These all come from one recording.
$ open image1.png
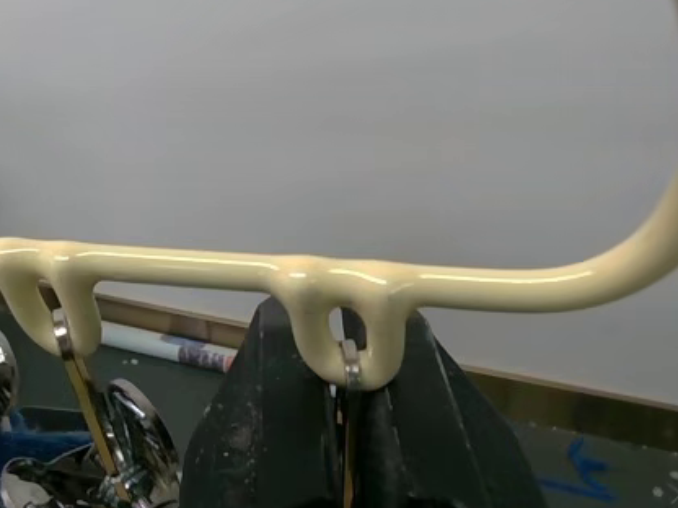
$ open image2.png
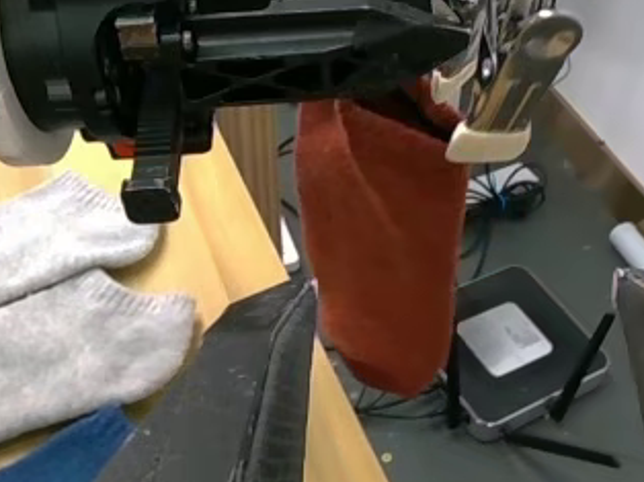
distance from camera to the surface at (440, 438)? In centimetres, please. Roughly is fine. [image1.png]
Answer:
Depth: 7 cm.
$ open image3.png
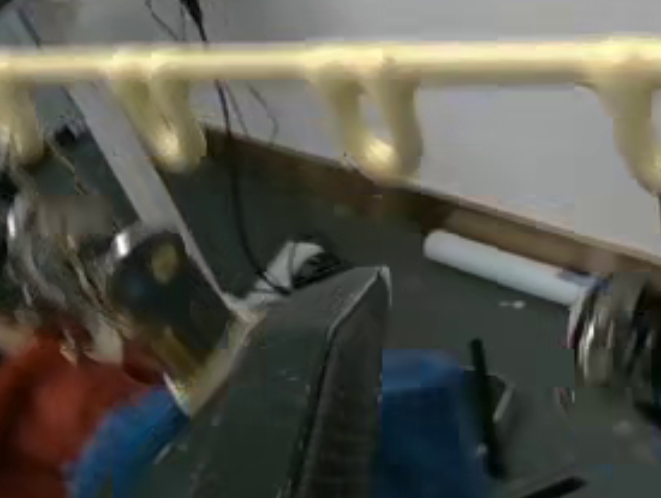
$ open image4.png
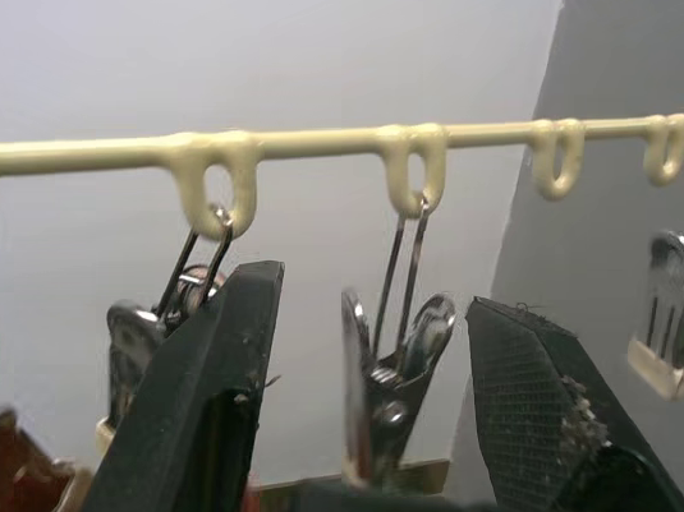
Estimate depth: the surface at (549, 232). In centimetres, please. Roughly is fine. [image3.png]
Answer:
123 cm.
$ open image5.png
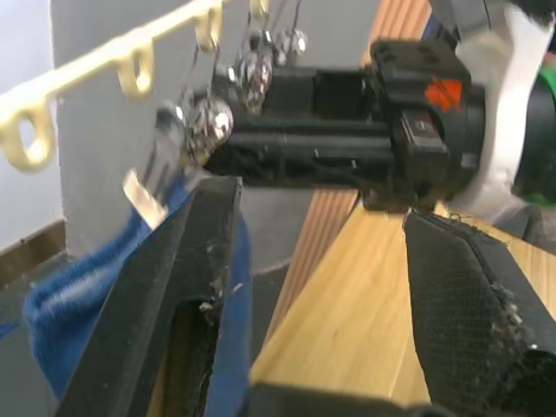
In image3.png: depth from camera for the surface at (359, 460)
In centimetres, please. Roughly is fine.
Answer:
About 8 cm from the camera.
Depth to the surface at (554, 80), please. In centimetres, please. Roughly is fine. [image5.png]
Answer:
It's 15 cm away.
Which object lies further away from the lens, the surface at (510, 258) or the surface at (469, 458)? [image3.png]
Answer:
The surface at (510, 258) lies farther out.
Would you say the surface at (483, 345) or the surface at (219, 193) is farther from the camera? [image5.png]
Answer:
The surface at (219, 193) is further away.
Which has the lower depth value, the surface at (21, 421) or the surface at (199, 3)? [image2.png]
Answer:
That would be the surface at (199, 3).
